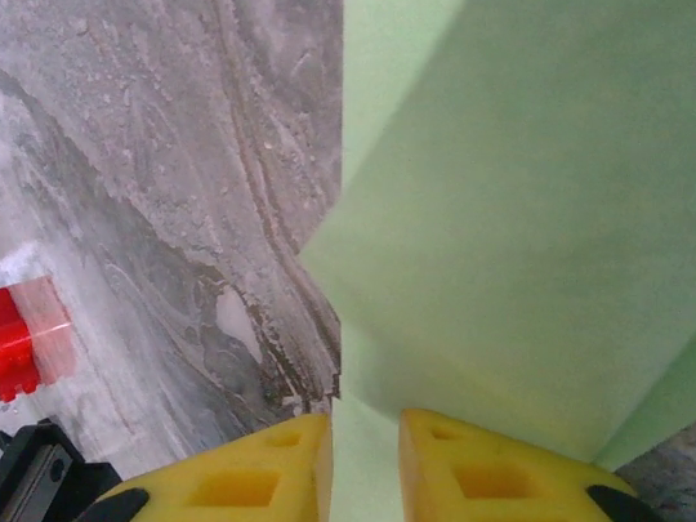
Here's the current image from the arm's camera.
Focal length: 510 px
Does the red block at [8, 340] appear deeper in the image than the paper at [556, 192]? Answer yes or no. Yes
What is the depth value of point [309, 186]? 3.8in
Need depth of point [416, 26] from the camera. 2.7in
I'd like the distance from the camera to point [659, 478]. 2.5in
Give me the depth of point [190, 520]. 2.4in
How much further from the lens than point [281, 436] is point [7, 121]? 7.1in
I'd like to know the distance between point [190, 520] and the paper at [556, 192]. 2.3in
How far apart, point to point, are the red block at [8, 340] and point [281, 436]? 16.8in
